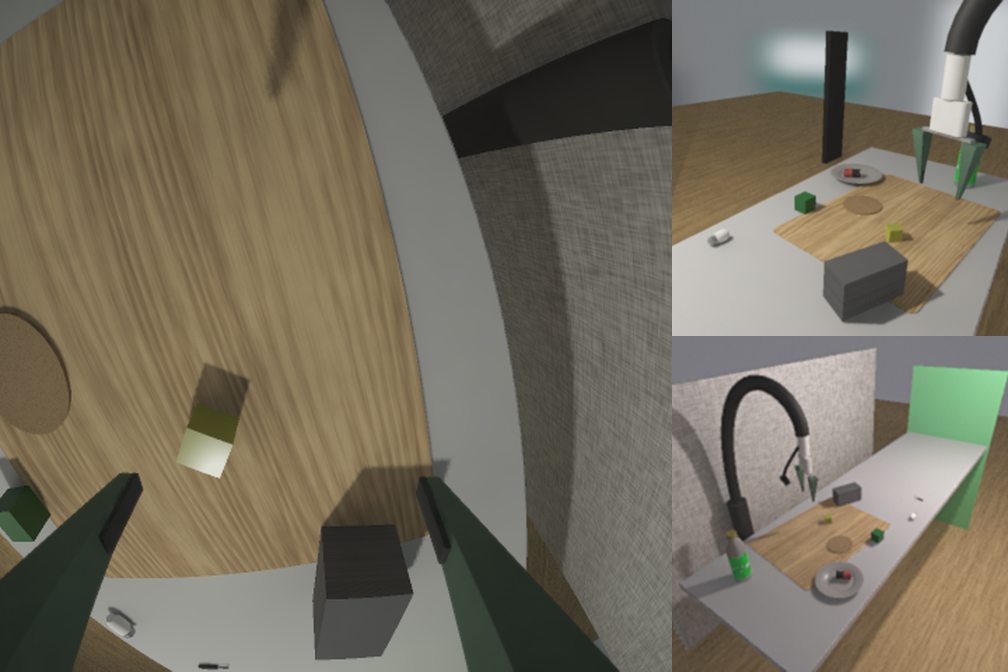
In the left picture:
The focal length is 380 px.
Tell me if the tool tip is pointed at the cube near (x=208, y=440) with no more than 4.4 cm of miss. Return JSON. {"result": false}
Determine if the end effector, advanced 12 cm along its pointing direction, would still be short of the block near (x=358, y=591). Return JSON. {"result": false}
left or right of the gripper, the block near (x=358, y=591)? Return JSON. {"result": "right"}
Which is closer to the end-of-arm tool, the plug near (x=120, y=625) or the coaster near (x=21, y=373)? Return JSON. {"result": "coaster"}
